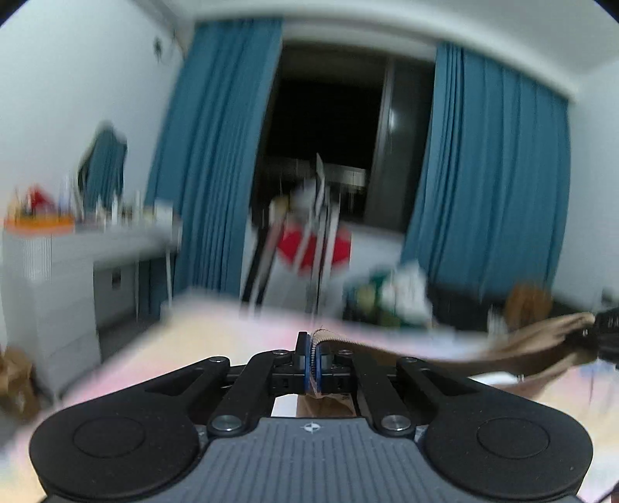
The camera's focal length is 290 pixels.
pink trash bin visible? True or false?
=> False
